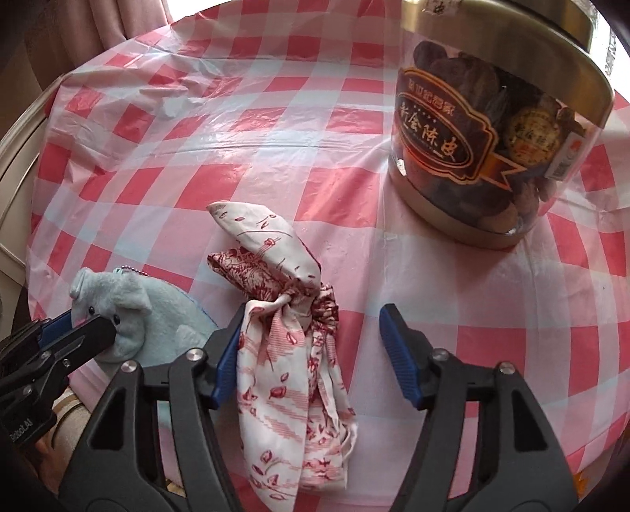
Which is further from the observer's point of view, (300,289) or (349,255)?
(349,255)

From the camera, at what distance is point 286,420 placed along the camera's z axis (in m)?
0.07

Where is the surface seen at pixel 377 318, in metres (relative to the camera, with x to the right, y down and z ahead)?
(0.032, 0.039, 0.125)

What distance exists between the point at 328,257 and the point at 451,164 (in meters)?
0.09

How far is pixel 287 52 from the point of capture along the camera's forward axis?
325 millimetres

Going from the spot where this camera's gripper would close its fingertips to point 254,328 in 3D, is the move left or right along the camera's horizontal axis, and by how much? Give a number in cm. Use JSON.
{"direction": "left", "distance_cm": 2.7}

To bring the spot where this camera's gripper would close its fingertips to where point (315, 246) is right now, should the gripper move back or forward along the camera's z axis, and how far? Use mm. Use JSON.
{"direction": "forward", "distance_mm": 21}

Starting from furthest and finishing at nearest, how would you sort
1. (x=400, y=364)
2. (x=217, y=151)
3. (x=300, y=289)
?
1. (x=217, y=151)
2. (x=300, y=289)
3. (x=400, y=364)

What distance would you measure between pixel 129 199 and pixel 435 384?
11.66 inches

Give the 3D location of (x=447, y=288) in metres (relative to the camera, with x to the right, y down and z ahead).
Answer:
(0.077, 0.026, 0.129)

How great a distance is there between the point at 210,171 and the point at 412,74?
0.18m

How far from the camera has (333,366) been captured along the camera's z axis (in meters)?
0.10

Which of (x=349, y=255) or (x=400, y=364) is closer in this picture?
(x=400, y=364)

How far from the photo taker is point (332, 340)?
105 millimetres

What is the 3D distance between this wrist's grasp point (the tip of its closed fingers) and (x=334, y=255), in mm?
36

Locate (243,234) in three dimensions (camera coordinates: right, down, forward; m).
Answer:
(-0.035, -0.005, 0.111)

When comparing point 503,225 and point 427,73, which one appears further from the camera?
point 503,225

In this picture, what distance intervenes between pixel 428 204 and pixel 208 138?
237mm

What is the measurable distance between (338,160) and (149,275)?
176 mm

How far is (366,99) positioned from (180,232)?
249 mm

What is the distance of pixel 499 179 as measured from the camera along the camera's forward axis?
0.296 feet

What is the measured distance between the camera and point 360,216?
0.16 m

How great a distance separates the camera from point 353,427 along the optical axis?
8.6 cm

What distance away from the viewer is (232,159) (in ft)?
0.68

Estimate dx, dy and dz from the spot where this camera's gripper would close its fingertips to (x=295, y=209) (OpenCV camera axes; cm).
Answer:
(-1.7, -6.1, 3.8)

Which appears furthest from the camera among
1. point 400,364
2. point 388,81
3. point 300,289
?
point 388,81

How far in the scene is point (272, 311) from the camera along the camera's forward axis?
0.10 m
